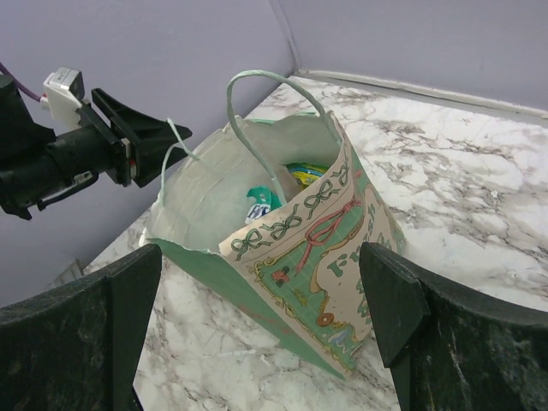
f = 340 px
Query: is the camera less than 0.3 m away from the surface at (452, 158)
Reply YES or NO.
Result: NO.
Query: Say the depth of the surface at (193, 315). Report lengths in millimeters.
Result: About 553 mm.
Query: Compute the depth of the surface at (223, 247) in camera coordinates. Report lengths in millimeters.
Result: About 254 mm.
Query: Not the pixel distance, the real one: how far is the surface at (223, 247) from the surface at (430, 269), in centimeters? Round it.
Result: About 31 cm.
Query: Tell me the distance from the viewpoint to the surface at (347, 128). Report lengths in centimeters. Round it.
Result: About 68 cm.
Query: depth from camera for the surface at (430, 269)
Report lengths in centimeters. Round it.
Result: About 44 cm.
